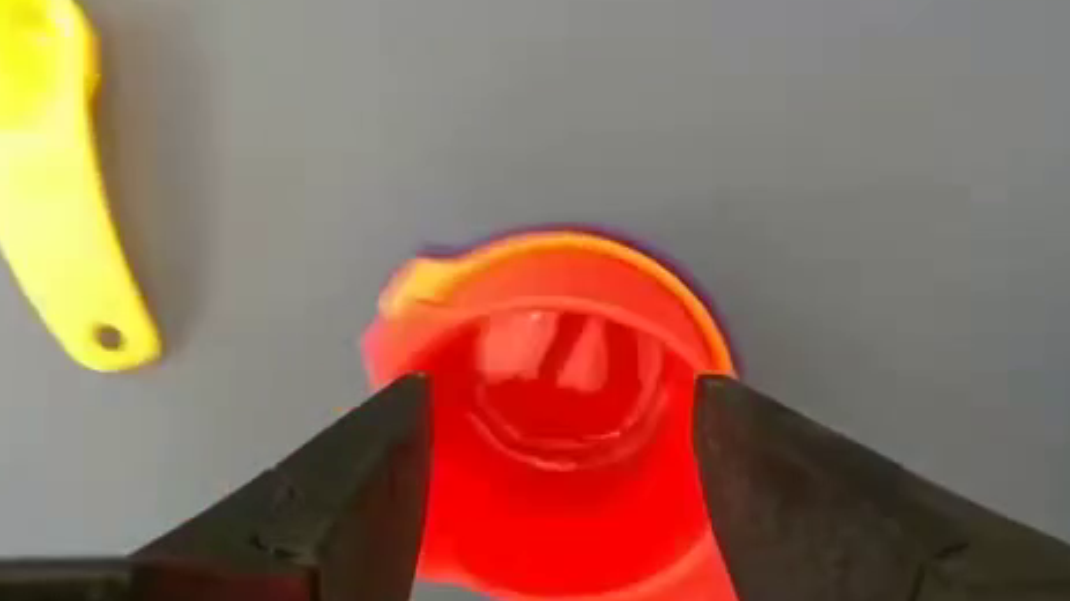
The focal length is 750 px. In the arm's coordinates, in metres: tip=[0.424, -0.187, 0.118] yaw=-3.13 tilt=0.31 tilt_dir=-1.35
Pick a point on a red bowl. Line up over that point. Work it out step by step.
Red bowl: pixel (555, 389)
Going straight down, the gripper lands at: (559, 335)
Error right in the picture: about -0.001 m
Error up in the picture: about -0.015 m
Picture right, in the arm's axes = (cos(yaw), sin(yaw)) = (cos(-3.13), sin(-3.13)) = (-1.000, -0.012)
Picture up, in the arm's axes = (-sin(yaw), cos(yaw)) = (0.012, -1.000)
Move = error right * picture right + error up * picture up = -0.001 * (-1.000, -0.012) + (-0.015) * (0.012, -1.000) = (0.001, 0.015) m
Target = tip + move = (0.424, -0.187) + (0.001, 0.015) = (0.425, -0.172) m
Distance to move = sqrt(0.001^2 + 0.015^2) = 0.015 m
Lined up before moving (within 0.02 m)? 0.015 < 0.02, so yes
